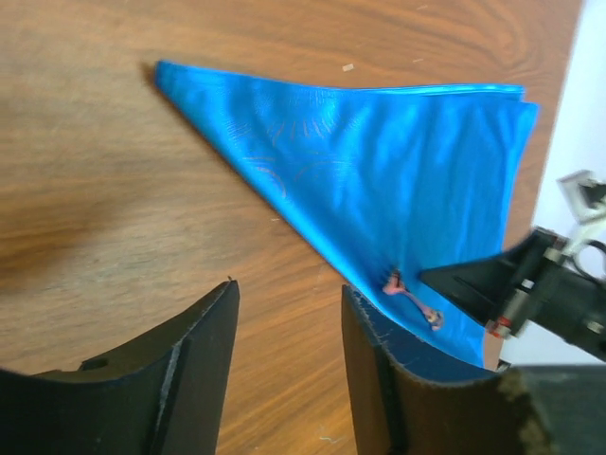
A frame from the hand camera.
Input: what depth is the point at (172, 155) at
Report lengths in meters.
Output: Approximately 0.183 meters
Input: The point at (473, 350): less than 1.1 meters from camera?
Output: Yes
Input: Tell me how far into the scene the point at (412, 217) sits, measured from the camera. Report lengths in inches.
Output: Approximately 13.9 inches
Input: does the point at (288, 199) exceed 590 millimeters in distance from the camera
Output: No
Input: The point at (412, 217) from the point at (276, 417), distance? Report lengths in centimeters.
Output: Approximately 21.1 centimeters
